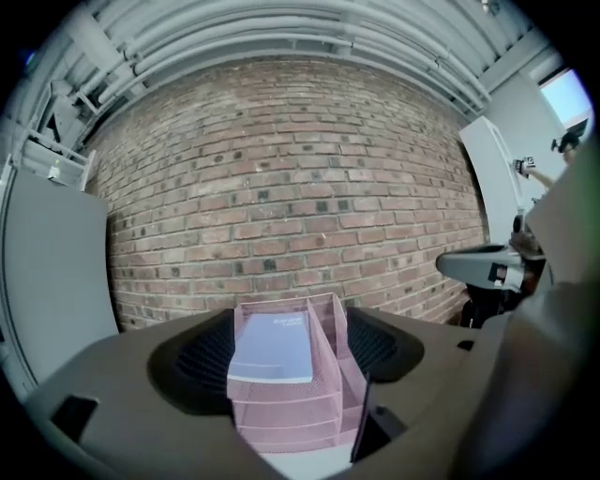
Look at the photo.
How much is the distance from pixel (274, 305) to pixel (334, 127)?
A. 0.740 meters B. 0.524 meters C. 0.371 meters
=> A
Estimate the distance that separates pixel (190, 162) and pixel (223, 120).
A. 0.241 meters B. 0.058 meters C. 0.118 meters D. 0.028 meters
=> A
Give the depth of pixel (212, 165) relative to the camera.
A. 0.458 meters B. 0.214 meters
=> A
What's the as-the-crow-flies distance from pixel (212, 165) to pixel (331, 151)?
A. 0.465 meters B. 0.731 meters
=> A
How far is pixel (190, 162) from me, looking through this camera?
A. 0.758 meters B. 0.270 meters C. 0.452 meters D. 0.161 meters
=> C
